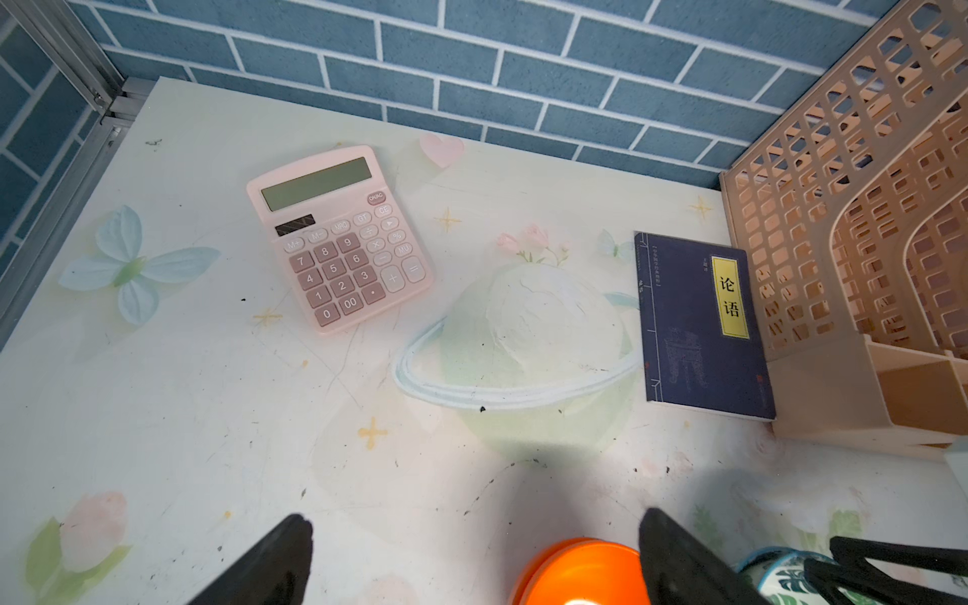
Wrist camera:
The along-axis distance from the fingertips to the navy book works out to 252 mm.
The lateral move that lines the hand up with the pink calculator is 110 mm to the left.
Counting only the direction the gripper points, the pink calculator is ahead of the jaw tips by 237 mm.
